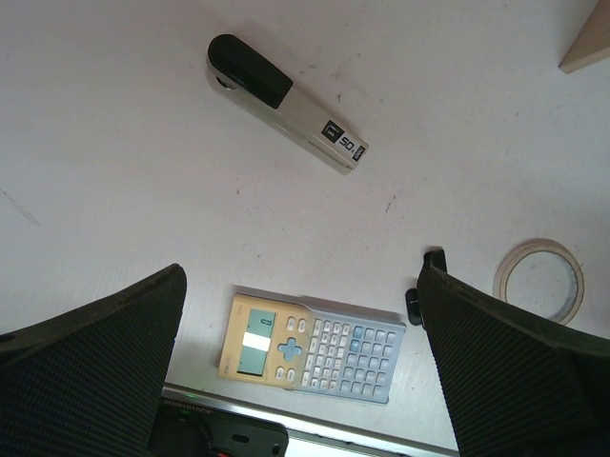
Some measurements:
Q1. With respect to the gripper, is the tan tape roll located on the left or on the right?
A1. Right

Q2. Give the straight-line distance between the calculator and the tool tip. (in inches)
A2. About 8.1 inches

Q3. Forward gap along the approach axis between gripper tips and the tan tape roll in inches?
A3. About 5.5 inches

